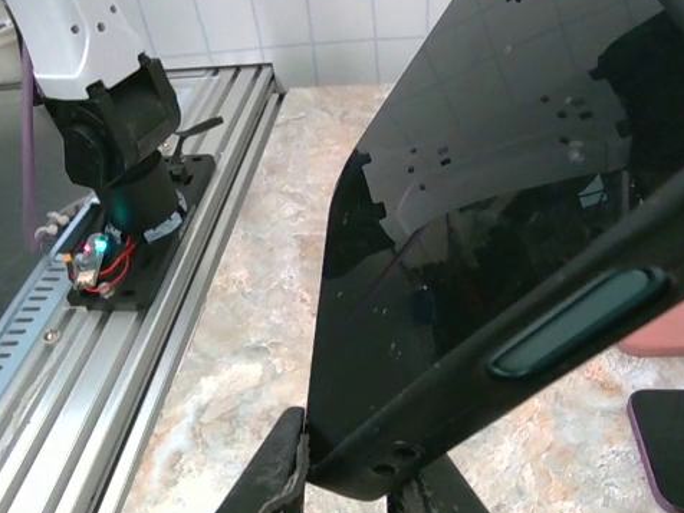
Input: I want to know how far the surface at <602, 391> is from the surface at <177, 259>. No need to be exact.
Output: My estimate is 13 inches.
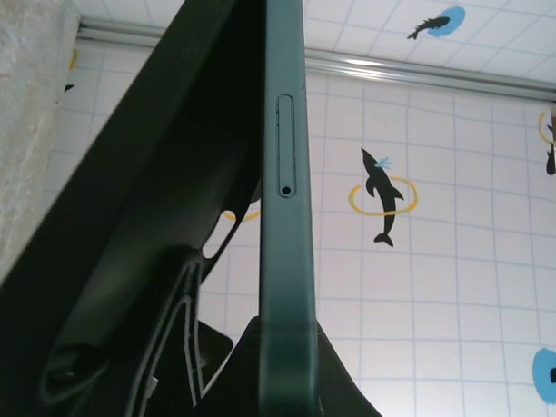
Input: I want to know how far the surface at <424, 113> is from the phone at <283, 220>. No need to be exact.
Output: My estimate is 29 inches.
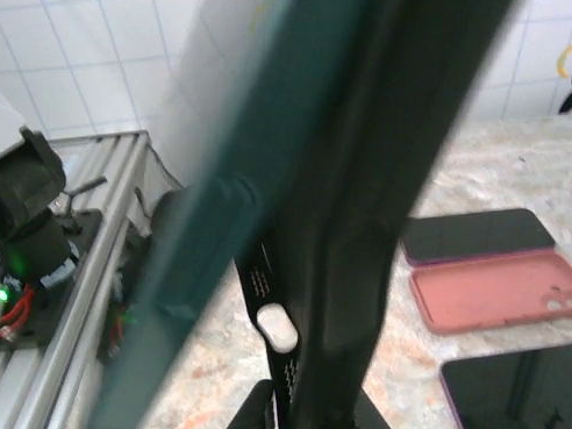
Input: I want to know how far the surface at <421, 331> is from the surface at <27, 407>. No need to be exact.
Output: My estimate is 13 inches.
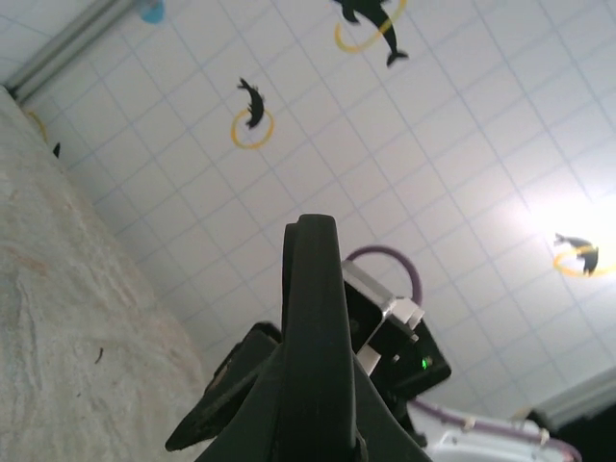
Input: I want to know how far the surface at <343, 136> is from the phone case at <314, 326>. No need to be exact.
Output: My estimate is 24 inches.
